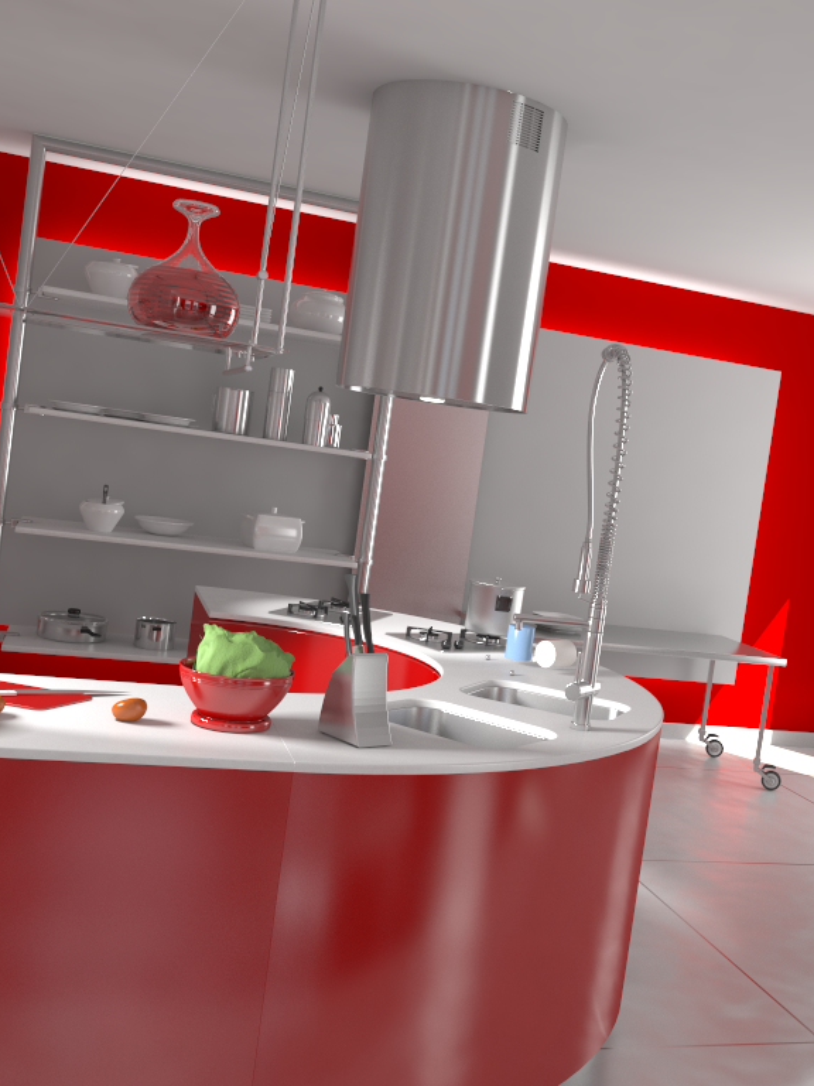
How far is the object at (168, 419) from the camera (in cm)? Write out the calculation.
Edges: (141, 415), (196, 422)
True size ≈ 24.5 cm
Size in the image = √((196 - 141)² + (422 - 415)²) = 55 px
Focal length ≈ 1250 px
Depth = focal length · true size / size in the image = 1250 · 24.5 / 55 = 556.8 cm
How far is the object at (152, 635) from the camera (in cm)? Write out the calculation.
Edges: (134, 634), (174, 634)
True size ≈ 18.4 cm
Size in the image = 174 - 134 = 40 px
Depth = focal length · true size / size in the image = 1250 · 18.4 / 40 = 575.0 cm
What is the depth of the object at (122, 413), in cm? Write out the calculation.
Edges: (100, 410), (145, 417)
True size ≈ 21.1 cm
Size in the image = √((145 - 100)² + (417 - 410)²) = 46 px
Depth = focal length · true size / size in the image = 1250 · 21.1 / 46 = 573.4 cm
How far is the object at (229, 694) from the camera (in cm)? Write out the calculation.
Edges: (179, 670), (289, 689)
True size ≈ 22.5 cm
Size in the image = √((289 - 179)² + (689 - 670)²) = 112 px
Depth = focal length · true size / size in the image = 1250 · 22.5 / 112 = 251.1 cm
